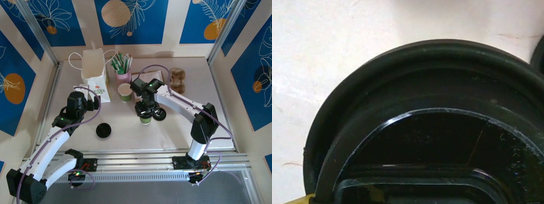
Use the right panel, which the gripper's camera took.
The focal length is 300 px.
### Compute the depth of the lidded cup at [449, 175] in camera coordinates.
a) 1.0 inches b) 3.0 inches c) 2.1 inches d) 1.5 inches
b) 3.0 inches

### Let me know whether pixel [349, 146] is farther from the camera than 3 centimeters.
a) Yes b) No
a) Yes

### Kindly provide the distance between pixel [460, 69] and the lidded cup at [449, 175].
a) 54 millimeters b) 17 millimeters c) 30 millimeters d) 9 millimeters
c) 30 millimeters

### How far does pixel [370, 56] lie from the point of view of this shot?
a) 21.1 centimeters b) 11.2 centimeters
a) 21.1 centimeters

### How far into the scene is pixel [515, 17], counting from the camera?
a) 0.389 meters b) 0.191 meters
b) 0.191 meters

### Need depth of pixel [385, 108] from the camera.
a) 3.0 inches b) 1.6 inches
a) 3.0 inches

